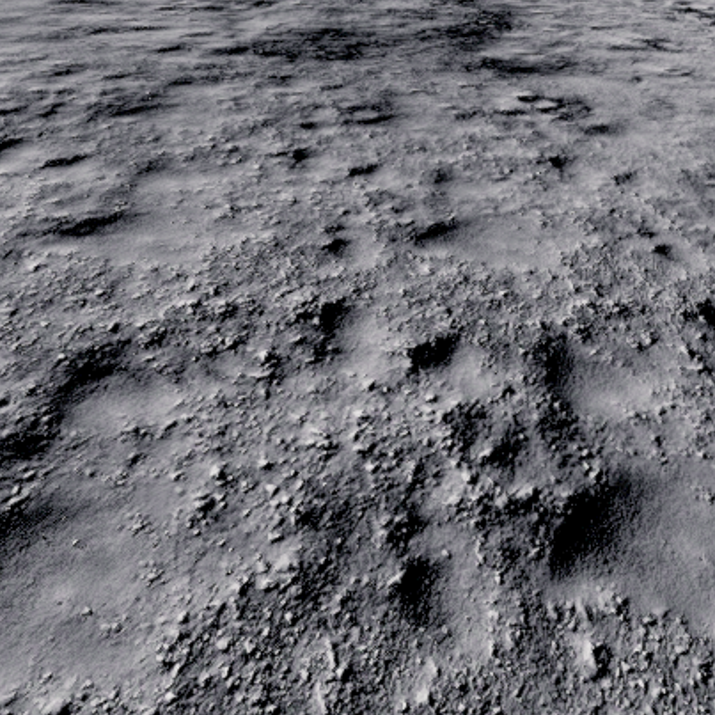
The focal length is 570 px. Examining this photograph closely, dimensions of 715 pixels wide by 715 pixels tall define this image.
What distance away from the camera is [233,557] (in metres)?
3.51

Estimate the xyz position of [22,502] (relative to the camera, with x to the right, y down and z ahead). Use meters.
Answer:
(-2.21, 0.96, 3.61)

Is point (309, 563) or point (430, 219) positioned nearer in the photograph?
point (309, 563)

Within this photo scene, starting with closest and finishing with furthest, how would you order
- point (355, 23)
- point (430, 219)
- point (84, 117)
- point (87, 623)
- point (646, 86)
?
point (87, 623), point (430, 219), point (84, 117), point (646, 86), point (355, 23)

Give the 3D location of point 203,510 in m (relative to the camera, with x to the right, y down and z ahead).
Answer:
(-1.04, 1.03, 3.73)

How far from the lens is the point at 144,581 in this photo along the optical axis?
3.33 meters

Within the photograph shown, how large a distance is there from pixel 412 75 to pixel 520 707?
12615 millimetres

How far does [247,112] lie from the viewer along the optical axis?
9.83 meters

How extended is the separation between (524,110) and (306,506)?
10.2 meters

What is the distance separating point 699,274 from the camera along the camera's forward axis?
6970mm

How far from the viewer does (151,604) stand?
323cm

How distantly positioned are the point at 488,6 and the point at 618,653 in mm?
24363

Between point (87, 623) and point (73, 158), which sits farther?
point (73, 158)

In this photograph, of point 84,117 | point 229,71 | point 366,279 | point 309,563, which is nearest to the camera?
point 309,563

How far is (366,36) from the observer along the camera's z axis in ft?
50.8

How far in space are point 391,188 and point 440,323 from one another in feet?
10.1

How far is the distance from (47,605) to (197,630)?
885 mm

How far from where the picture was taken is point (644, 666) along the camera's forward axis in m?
3.34

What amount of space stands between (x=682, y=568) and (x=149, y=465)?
3.71 m

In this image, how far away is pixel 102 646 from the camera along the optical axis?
3027 mm

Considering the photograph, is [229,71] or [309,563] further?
[229,71]

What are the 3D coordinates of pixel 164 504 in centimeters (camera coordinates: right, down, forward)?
(-130, 99, 373)

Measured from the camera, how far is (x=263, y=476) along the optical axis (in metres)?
4.00
